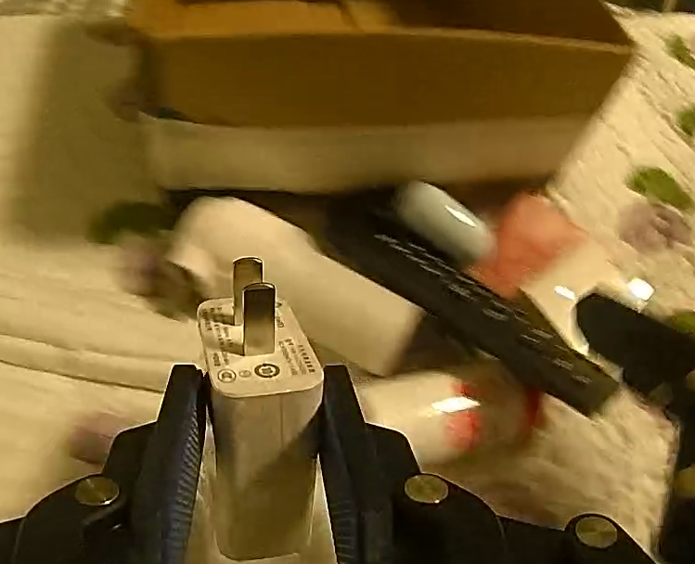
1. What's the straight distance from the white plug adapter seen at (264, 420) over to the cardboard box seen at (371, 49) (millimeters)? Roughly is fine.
148 millimeters
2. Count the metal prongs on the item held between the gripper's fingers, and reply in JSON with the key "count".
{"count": 2}
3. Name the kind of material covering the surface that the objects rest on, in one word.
Fabric
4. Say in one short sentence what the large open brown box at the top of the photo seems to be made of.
It seems to be made of cardboard.
